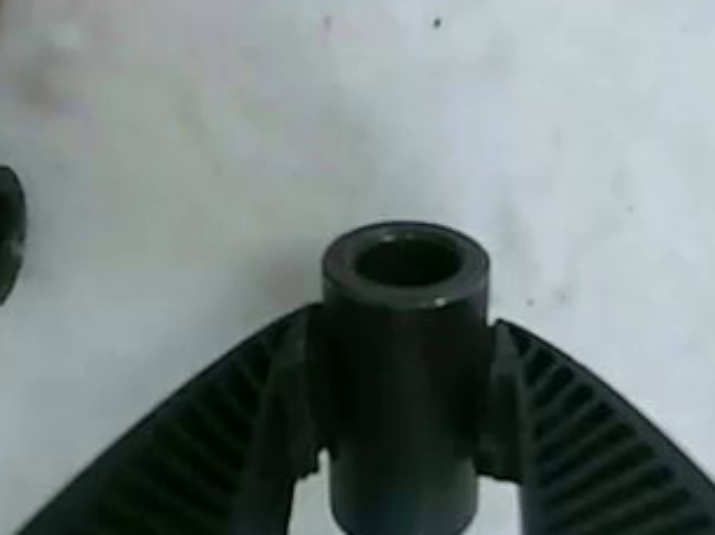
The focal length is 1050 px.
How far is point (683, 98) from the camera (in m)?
0.136
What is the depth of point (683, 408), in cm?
14.4
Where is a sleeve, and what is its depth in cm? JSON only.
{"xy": [406, 440], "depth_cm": 11.9}
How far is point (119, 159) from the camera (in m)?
0.137
